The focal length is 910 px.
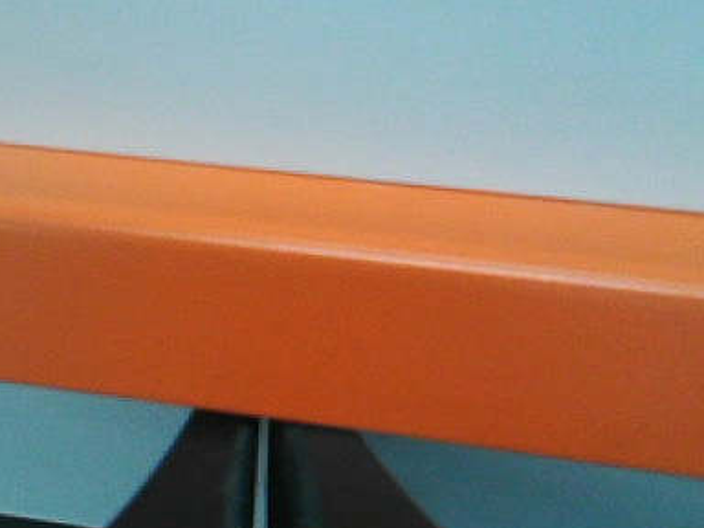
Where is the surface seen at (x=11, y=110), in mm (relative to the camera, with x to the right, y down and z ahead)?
(-44, -20, 114)

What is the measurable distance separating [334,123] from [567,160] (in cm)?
2.8

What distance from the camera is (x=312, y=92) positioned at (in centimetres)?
10.9

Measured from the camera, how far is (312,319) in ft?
0.315

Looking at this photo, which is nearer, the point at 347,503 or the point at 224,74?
the point at 347,503

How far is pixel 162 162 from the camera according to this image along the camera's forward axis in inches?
4.55

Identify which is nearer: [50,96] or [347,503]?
[347,503]

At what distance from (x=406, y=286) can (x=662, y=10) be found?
0.138 feet

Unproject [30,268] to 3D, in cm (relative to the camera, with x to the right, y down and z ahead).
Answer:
(-3.5, 0.1, 9.7)

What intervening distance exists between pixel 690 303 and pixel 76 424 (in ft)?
0.408

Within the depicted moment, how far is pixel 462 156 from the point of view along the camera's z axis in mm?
112

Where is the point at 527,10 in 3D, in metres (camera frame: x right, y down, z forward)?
(0.020, -0.029, 0.103)

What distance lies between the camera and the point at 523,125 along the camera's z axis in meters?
0.109

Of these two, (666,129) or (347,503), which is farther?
(666,129)

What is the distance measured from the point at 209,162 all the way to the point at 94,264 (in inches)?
0.97

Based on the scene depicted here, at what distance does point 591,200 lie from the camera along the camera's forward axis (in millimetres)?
114

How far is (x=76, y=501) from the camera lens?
193 millimetres

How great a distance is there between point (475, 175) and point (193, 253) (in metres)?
0.038

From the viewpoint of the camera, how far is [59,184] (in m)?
0.105

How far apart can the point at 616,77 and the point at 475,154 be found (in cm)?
1.8

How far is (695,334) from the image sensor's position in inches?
3.70
